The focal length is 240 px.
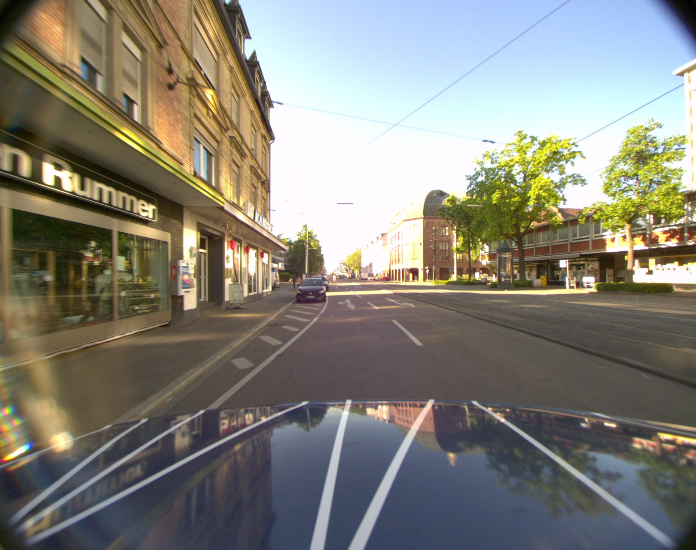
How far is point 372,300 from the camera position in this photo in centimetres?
1587

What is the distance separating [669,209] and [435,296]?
1845 cm

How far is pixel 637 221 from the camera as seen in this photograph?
2419cm

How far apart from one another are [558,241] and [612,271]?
6478 millimetres

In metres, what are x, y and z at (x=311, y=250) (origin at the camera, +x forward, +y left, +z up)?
(61.28, 9.50, 6.91)

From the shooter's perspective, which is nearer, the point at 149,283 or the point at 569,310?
the point at 149,283

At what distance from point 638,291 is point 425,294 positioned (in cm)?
1585

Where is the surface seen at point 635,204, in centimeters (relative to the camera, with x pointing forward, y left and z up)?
(1770, -2073, 530)

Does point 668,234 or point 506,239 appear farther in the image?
point 506,239

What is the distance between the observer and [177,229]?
735 centimetres

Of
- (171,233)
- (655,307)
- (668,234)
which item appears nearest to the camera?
(171,233)

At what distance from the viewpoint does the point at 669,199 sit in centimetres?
1792

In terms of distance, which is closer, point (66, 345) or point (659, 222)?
point (66, 345)

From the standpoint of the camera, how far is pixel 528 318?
8.38 metres

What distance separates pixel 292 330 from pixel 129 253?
4.94m

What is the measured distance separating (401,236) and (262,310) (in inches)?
2402

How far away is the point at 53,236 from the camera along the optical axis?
5.96 metres

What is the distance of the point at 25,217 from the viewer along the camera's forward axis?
12.0 ft

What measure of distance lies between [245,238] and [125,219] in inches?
317

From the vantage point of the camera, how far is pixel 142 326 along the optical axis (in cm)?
596

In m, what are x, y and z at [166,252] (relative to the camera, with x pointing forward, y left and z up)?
(6.87, 5.13, 0.71)

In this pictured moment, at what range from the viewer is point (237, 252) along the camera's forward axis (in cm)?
1267

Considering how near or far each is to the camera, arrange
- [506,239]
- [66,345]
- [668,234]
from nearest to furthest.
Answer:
[66,345], [668,234], [506,239]
